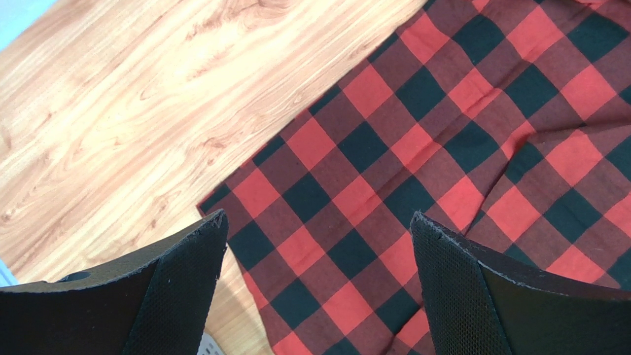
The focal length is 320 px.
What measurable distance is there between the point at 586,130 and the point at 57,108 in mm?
558

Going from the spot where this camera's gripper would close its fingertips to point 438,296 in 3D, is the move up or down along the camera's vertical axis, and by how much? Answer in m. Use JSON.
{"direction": "down", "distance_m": 0.022}

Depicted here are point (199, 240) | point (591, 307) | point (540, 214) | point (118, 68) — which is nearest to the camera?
point (591, 307)

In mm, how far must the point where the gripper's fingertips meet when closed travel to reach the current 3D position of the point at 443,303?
63

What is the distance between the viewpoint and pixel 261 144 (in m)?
0.344

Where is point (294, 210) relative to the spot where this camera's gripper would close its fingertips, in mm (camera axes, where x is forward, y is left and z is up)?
(192, 27, -13)

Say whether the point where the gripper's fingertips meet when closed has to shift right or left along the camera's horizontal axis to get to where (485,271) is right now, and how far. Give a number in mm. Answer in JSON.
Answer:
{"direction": "right", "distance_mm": 44}

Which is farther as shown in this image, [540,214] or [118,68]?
[118,68]

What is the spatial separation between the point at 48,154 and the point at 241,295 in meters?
0.275

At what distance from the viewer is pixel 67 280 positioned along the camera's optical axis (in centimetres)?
7.3

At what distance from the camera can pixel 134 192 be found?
357 millimetres

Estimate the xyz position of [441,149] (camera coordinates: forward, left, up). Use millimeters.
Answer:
(324, -124, 32)

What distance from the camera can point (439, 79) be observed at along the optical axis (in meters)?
0.323

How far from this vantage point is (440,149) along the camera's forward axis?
32.5 cm

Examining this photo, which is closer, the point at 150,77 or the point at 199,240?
the point at 199,240

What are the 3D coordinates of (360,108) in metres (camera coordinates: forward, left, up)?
(0.331, -0.042, 0.074)

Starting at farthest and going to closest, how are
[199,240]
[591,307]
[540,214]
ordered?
[540,214] → [199,240] → [591,307]

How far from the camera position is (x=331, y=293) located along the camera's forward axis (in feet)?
1.105

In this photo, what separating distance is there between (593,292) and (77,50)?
473 millimetres

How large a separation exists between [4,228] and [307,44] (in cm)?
40.9

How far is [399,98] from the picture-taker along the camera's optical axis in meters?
0.326

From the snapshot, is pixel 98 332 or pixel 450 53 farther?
pixel 450 53

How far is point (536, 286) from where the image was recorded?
6.8cm

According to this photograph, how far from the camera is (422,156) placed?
1.073 ft

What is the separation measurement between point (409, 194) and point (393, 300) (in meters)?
0.112

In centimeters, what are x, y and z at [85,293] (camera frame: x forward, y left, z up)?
(6.0, 4.4, -2.1)

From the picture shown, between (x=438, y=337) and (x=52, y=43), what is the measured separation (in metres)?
0.474
